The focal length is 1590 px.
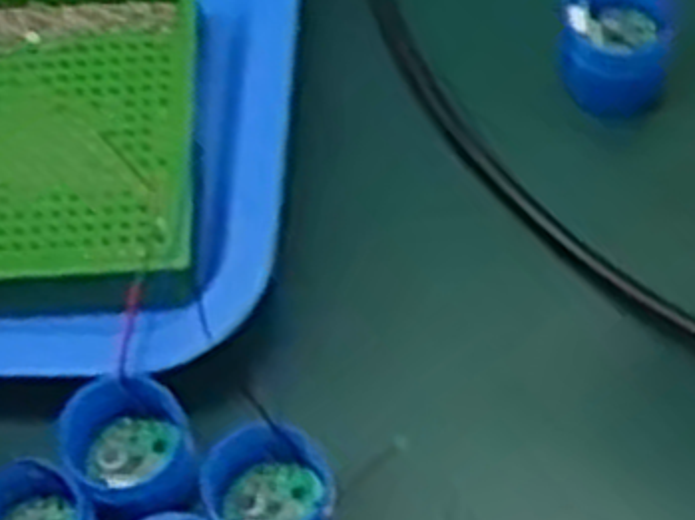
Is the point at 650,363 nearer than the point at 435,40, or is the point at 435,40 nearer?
the point at 650,363

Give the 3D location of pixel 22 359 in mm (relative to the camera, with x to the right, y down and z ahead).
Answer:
(-78, 24, 387)

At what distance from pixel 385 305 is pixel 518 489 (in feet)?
0.191

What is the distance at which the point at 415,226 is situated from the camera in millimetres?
406

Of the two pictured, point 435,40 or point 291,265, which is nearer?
point 291,265

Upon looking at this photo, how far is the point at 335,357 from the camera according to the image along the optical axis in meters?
0.395

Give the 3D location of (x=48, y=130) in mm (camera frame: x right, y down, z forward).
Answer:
(-80, -34, 430)

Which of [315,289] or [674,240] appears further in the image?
[674,240]

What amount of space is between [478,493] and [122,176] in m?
0.124

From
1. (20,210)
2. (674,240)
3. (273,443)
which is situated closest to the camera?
(273,443)

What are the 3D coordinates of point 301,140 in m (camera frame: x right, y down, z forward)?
(-0.012, -0.030, 0.405)

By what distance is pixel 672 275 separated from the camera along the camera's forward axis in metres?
0.468

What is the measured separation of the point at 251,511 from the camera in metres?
0.381

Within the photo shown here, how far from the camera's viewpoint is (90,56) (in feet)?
1.444

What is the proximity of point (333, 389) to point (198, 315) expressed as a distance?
0.125ft

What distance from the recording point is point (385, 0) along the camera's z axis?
45.2cm

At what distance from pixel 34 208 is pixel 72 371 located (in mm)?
58

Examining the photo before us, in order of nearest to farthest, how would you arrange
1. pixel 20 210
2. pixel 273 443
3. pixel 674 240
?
pixel 273 443 → pixel 20 210 → pixel 674 240

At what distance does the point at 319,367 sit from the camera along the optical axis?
393mm

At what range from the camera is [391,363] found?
39.8 centimetres

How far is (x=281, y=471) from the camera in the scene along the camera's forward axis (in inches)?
15.09

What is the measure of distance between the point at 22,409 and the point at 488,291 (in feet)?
0.394

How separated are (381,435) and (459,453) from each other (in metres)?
0.021
